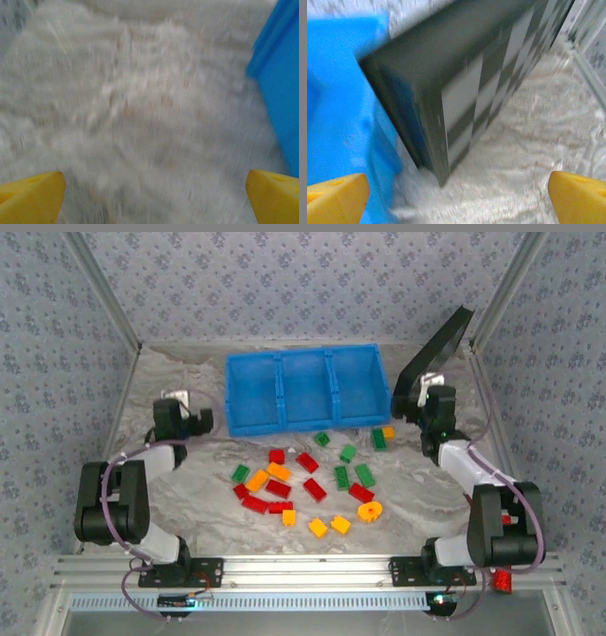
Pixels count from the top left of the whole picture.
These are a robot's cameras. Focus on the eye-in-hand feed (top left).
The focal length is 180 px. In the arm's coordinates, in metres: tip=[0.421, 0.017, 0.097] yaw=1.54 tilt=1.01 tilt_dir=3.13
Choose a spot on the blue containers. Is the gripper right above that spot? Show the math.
Blue containers: at (280, 88)
Where the gripper would land: (156, 200)
Gap right in the picture: about 0.117 m
Gap up in the picture: about 0.090 m
Picture right, in the arm's axes = (cos(yaw), sin(yaw)) = (cos(1.54), sin(1.54)) = (0.031, 1.000)
Picture up, in the arm's axes = (-sin(yaw), cos(yaw)) = (-1.000, 0.031)
Move = gap right * picture right + gap up * picture up = 0.117 * (0.031, 1.000) + 0.090 * (-1.000, 0.031) = (-0.086, 0.120) m
Goal = tip + move = (0.421, 0.017) + (-0.086, 0.120) = (0.335, 0.137) m
Distance to move = sqrt((-0.086)^2 + 0.120^2) = 0.148 m
Lined up (within 0.02 m)? 0.148 >= 0.02, so no
